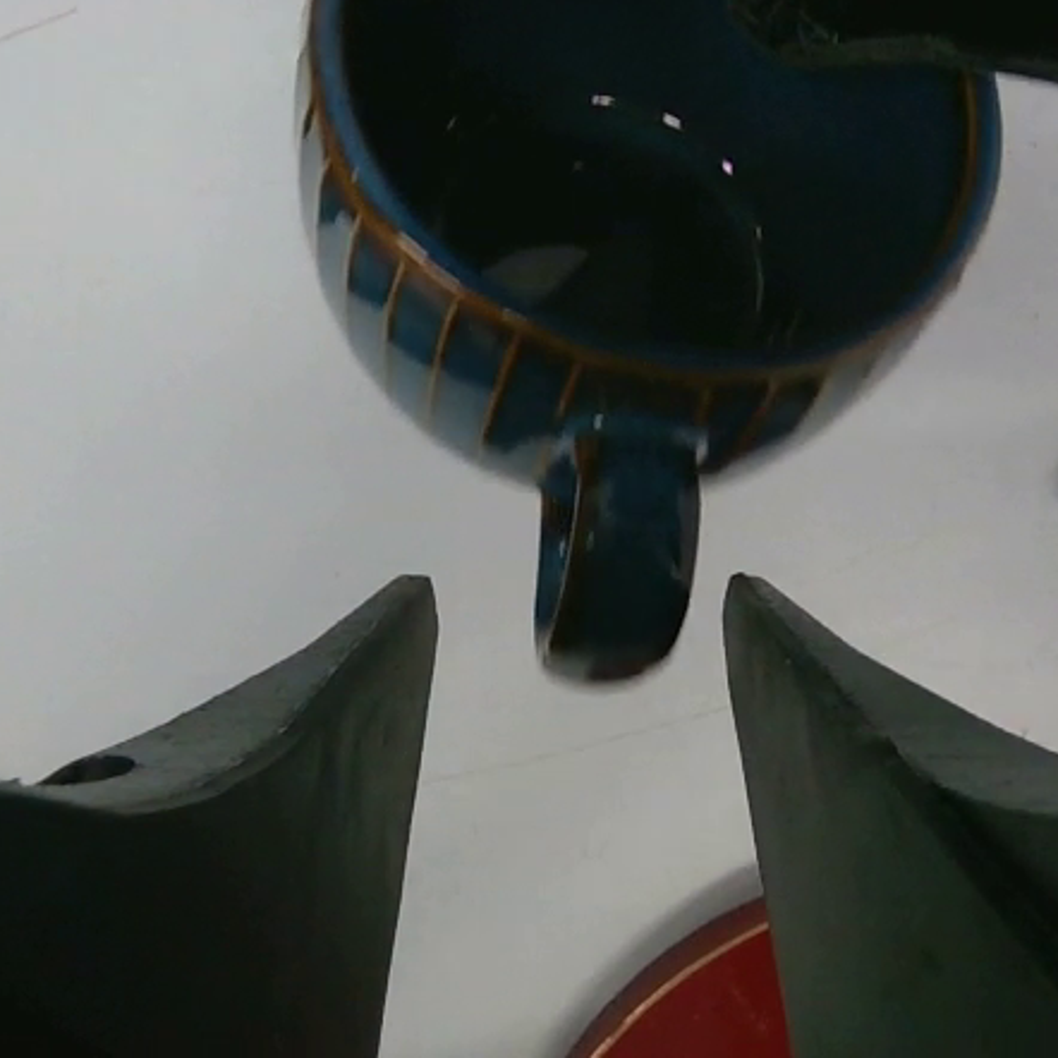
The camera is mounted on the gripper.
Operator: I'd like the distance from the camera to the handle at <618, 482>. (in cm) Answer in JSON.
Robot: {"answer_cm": 9.8}
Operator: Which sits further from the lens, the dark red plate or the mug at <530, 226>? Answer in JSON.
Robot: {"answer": "dark red plate"}
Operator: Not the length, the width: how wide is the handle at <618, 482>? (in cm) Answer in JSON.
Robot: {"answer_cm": 1.7}
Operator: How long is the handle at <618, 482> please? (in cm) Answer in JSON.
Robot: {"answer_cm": 2.9}
